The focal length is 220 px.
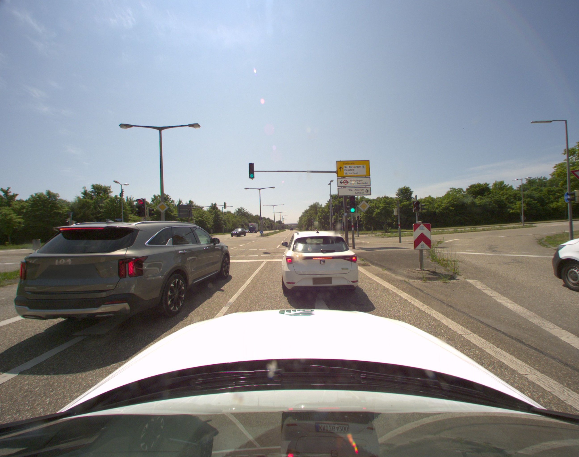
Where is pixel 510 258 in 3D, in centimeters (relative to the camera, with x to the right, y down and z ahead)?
(908, 129, 908)

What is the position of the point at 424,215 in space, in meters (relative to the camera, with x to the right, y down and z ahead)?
(33.27, -2.92, 54.83)

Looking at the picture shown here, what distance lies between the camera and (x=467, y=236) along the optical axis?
72.0ft

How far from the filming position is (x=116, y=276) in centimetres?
302

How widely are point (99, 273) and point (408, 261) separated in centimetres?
867

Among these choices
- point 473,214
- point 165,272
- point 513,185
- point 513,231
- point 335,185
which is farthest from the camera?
point 513,185

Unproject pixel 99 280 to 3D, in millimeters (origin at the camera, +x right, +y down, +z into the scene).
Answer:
(-2652, 722, 2952)

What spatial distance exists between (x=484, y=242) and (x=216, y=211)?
235ft

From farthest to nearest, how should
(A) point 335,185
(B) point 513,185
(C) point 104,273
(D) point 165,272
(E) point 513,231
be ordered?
(B) point 513,185 → (E) point 513,231 → (A) point 335,185 → (D) point 165,272 → (C) point 104,273

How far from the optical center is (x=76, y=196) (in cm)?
5001

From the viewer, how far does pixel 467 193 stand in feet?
208

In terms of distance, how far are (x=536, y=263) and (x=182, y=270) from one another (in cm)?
1147

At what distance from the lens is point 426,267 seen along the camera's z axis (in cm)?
654

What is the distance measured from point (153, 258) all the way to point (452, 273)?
7184mm

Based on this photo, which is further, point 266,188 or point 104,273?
point 266,188

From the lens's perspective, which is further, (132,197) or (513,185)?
(513,185)

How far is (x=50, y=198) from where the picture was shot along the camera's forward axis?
42.1 m

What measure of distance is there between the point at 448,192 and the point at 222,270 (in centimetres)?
7016

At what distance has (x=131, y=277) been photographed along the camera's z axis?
3084mm

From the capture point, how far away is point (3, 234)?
38976 mm

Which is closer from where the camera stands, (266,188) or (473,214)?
(266,188)

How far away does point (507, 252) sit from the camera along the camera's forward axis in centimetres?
1098

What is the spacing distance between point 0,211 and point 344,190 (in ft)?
212
